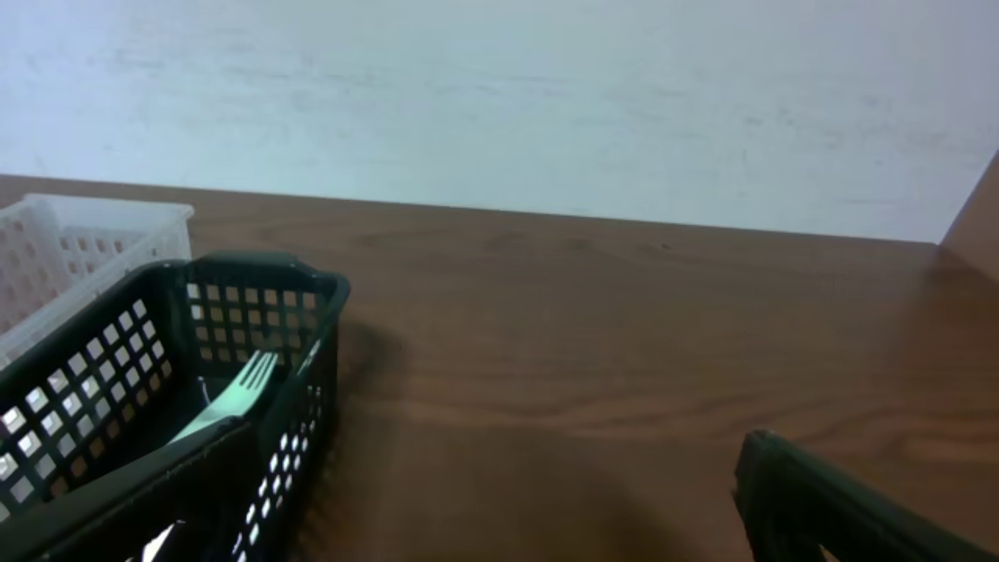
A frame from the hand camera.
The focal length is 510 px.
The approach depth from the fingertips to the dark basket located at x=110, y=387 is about 5.8 inches.
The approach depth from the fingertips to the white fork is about 6.6 inches.
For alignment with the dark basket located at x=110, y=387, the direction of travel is left.
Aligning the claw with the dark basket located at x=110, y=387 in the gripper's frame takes 8.2 inches to the left and 3.7 inches down.
